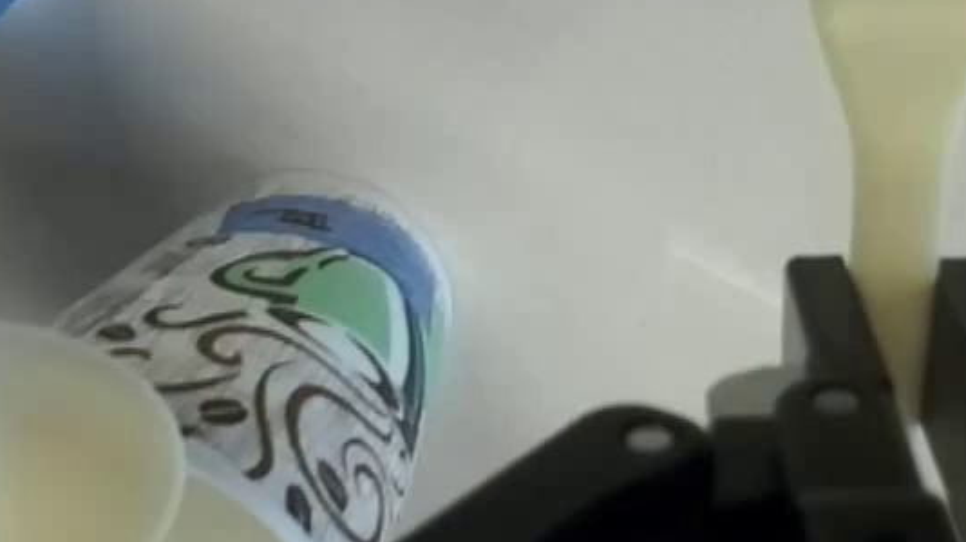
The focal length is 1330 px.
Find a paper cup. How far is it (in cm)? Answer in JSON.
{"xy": [279, 315], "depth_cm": 22.8}
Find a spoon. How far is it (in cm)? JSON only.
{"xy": [46, 454], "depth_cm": 17.5}
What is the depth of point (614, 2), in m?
0.269
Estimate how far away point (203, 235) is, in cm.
25.3
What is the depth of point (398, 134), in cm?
28.6
